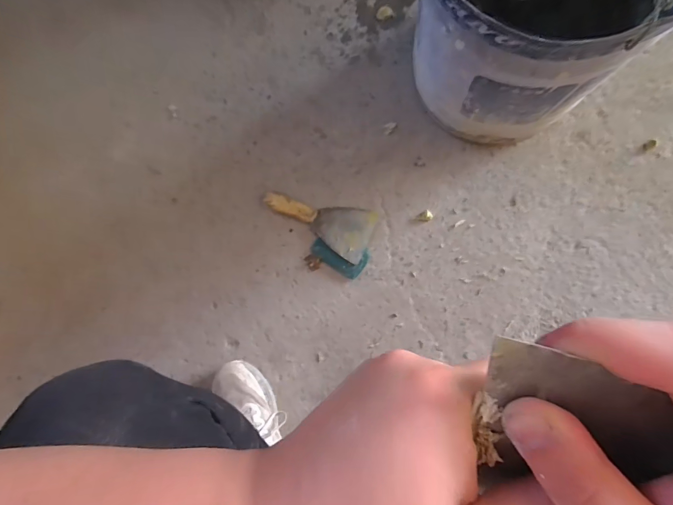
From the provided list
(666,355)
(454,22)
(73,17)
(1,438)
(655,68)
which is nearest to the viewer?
(666,355)

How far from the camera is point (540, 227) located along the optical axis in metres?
0.62

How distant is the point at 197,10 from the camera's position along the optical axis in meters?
0.70

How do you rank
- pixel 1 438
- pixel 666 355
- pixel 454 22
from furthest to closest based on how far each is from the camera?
pixel 454 22 → pixel 1 438 → pixel 666 355

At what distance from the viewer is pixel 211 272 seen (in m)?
0.71

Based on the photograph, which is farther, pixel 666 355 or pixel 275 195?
pixel 275 195

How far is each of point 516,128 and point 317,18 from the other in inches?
15.59

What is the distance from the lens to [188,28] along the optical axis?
70.5 centimetres

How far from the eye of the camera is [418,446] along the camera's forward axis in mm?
120

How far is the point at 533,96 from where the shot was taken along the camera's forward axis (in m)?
0.41

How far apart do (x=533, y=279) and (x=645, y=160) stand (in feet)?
0.83

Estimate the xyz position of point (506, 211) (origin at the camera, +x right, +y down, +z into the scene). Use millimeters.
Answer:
(283, -68, 624)

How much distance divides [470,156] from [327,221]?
265 mm

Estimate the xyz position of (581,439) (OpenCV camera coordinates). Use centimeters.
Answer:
(7.6, 5.8, 11.5)

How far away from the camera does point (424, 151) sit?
638 mm

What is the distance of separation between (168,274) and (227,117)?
32.2cm

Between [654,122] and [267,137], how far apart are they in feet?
2.07

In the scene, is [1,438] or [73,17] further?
[73,17]

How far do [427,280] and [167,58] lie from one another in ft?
2.10

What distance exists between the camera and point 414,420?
12.3cm

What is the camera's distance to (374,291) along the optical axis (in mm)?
657

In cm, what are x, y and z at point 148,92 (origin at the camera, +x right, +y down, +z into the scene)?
(-36.2, -30.8, 72.2)

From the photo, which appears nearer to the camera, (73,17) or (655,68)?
(655,68)
